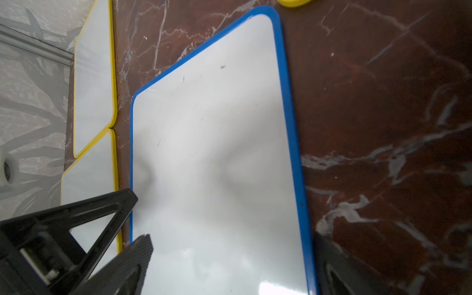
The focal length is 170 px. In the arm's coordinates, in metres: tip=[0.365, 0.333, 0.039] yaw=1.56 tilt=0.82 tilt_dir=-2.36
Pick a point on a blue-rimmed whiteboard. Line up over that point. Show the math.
Blue-rimmed whiteboard: at (217, 177)
Spot straight below the gripper: (254, 228)
Offset right in the image ≈ -0.035 m
Offset up in the image ≈ 0.031 m
Image right, in the arm's axes = (cos(yaw), sin(yaw)) = (cos(1.56), sin(1.56)) = (0.011, 1.000)
Image up, in the arm's axes = (-sin(yaw), cos(yaw)) = (-1.000, 0.011)
Move = offset right × image right + offset up × image up = -0.035 × (0.011, 1.000) + 0.031 × (-1.000, 0.011) = (-0.031, -0.035) m
Goal = tip + move = (0.365, 0.333) + (-0.031, -0.035) = (0.334, 0.298) m
Distance to move = √((-0.031)² + (-0.035)²) = 0.047 m
Lined up to begin with (within 0.02 m)? 0.047 ≥ 0.02, so no
